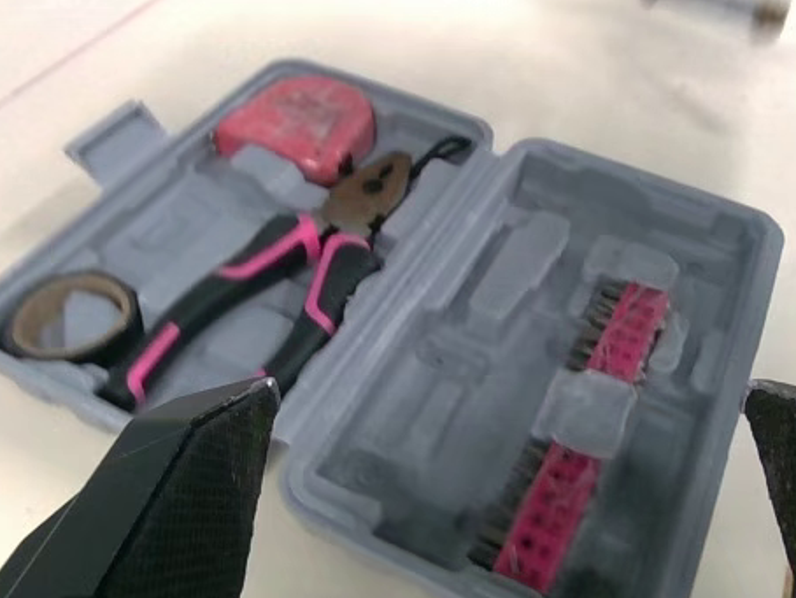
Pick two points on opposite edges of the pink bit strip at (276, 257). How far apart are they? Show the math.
Actual size ≈ 3.5 cm
Endpoints: (240, 280), (318, 232)
Apparent size = √((318 - 240)² + (280 - 232)²) = 92 px
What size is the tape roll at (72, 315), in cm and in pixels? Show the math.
Actual size ≈ 4.5 cm
Endpoints: (14, 311), (140, 320)
Apparent size = √((140 - 14)² + (320 - 311)²) = 126 px
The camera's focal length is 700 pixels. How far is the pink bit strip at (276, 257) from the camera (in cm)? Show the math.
Depth = focal length · actual size / apparent size = 700 · 3.5 / 92 = 26.6 cm
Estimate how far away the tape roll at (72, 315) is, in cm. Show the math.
Depth = focal length · actual size / apparent size = 700 · 4.5 / 126 = 25.0 cm
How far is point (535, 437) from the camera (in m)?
0.22
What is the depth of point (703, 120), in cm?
36.6
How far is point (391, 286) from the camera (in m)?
0.26
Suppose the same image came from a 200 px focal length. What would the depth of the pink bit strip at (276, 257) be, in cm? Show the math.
Depth = focal length · actual size / apparent size = 200 · 3.5 / 92 = 7.6 cm
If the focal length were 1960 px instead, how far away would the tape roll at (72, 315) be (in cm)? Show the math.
Depth = focal length · actual size / apparent size = 1960 · 4.5 / 126 = 70.0 cm
